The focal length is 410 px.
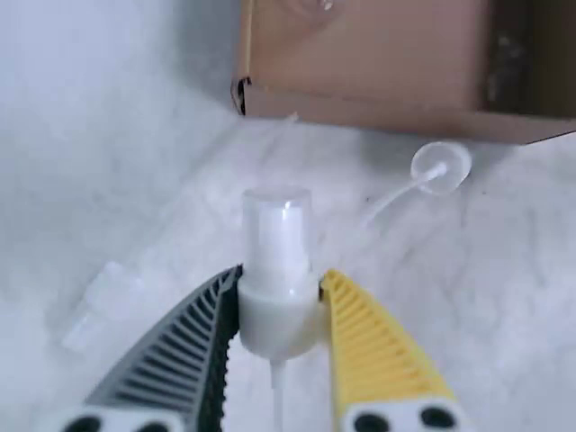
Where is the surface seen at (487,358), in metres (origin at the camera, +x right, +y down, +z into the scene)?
(0.105, 0.074, 0.209)

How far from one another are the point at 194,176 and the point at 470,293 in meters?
0.147

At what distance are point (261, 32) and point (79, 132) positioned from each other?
0.098m

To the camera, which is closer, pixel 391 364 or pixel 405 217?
pixel 391 364

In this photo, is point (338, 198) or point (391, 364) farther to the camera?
point (338, 198)

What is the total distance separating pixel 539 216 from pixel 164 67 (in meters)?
0.197

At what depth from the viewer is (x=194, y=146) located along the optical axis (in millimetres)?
193

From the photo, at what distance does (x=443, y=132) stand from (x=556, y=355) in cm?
13.2

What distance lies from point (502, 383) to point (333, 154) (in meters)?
0.147

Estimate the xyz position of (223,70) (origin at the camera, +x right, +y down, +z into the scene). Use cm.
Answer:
(-2.8, -6.9, 19.8)

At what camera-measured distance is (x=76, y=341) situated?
0.189m

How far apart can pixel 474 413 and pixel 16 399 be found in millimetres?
226

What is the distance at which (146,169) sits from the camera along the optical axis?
0.190m

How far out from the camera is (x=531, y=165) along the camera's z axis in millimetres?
202

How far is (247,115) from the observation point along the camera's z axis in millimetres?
195

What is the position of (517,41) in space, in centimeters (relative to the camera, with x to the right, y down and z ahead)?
(12.3, -8.9, 21.3)

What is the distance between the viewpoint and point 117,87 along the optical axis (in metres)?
0.187

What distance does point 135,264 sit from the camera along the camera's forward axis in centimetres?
19.0

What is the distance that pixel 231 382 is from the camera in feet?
0.645

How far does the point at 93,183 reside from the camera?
18.6cm

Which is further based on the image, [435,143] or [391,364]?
[435,143]
